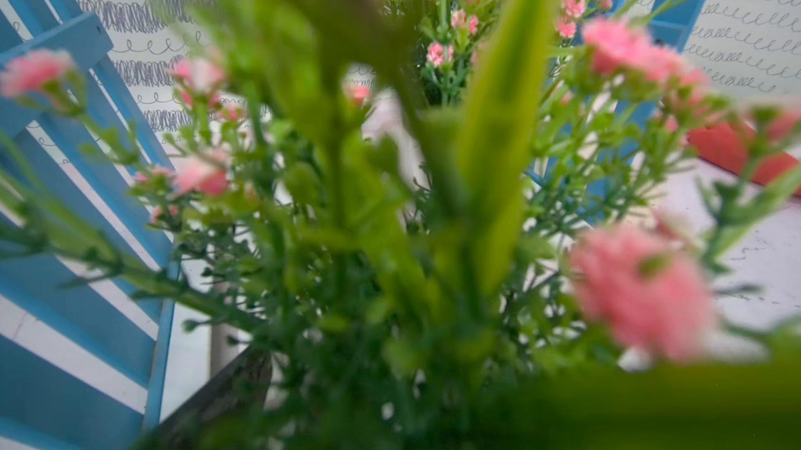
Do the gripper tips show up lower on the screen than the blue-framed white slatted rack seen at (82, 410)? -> No.
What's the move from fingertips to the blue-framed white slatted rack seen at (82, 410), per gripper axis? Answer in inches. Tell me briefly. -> Move the gripper 5.1 inches left, 1.4 inches down and 0.2 inches forward.
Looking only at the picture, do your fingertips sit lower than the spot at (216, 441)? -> No.
